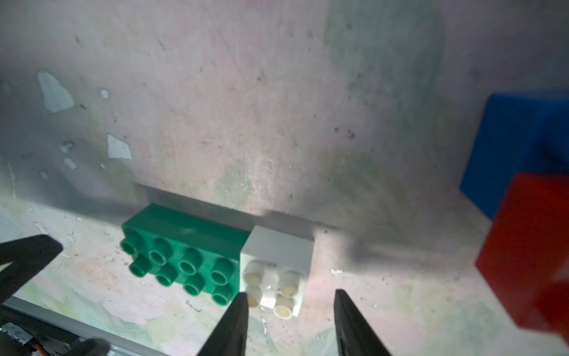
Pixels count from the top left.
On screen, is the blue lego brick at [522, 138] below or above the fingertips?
Above
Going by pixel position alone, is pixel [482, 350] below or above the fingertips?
Below
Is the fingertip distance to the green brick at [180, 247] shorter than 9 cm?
Yes
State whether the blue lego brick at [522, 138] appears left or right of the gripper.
right
